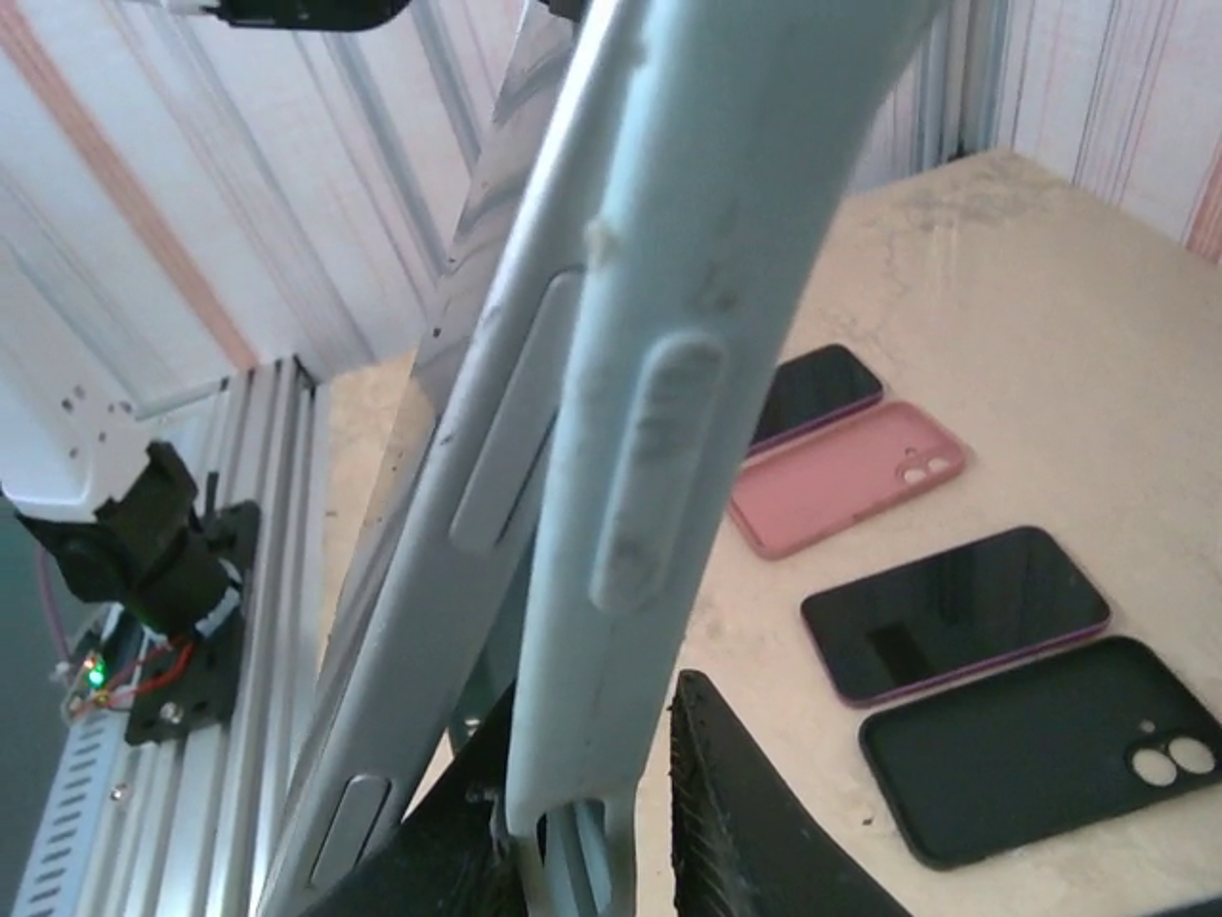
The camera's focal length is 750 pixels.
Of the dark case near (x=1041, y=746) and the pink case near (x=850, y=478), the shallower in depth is the dark case.
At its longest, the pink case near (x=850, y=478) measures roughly 15.2 centimeters.
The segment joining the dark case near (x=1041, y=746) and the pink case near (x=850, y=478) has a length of 18.9 centimeters.
